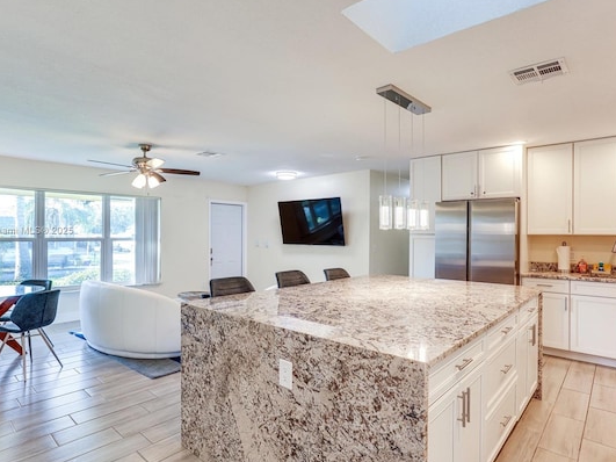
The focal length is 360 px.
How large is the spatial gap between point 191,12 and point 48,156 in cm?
436

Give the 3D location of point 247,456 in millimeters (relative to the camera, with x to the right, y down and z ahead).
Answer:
(-325, 1210, 1939)

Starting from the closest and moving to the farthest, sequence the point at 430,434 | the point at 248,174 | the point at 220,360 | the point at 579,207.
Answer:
the point at 430,434 < the point at 220,360 < the point at 579,207 < the point at 248,174

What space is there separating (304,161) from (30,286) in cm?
386

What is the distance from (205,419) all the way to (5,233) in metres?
4.73

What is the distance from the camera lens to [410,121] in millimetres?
3433

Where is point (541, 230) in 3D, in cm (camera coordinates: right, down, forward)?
(277, -1, 443)

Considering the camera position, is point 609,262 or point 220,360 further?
point 609,262

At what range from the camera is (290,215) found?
6.96 meters

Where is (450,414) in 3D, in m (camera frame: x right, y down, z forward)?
(0.61, 0.79, 1.58)

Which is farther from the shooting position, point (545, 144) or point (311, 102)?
point (545, 144)

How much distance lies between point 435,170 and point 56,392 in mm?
4813

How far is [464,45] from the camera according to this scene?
2045 mm

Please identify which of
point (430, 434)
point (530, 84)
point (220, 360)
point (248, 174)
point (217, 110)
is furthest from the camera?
point (248, 174)

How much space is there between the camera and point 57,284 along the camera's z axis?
5.44m

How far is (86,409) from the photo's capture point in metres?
2.77

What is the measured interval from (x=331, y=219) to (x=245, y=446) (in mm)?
4647

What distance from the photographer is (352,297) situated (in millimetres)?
2681

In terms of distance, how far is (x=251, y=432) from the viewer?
1915 mm

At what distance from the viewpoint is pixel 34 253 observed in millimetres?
5216

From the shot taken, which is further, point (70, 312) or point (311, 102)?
point (70, 312)

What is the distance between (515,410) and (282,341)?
186 centimetres

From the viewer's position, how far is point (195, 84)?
8.31 feet
